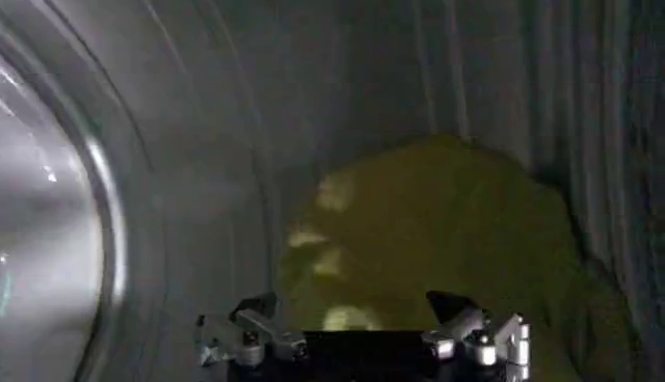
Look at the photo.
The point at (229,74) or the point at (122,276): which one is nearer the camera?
I'd say the point at (229,74).
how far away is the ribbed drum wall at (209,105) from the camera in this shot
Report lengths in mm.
It's roughly 332 mm from the lens.
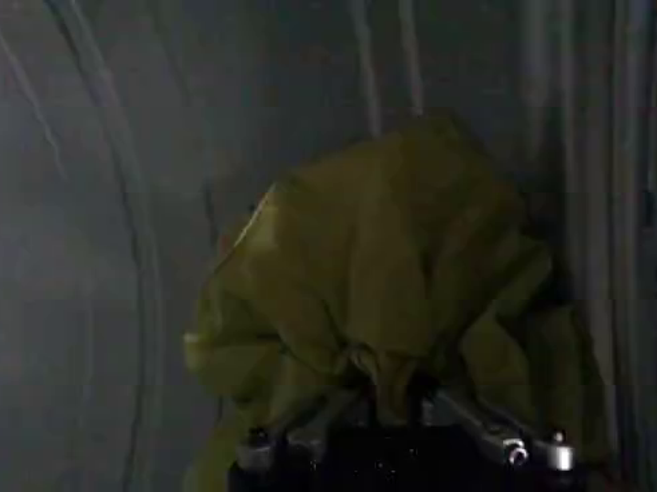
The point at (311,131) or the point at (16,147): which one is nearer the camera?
I'd say the point at (311,131).
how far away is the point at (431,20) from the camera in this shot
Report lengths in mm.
It's roughly 184 mm from the lens.
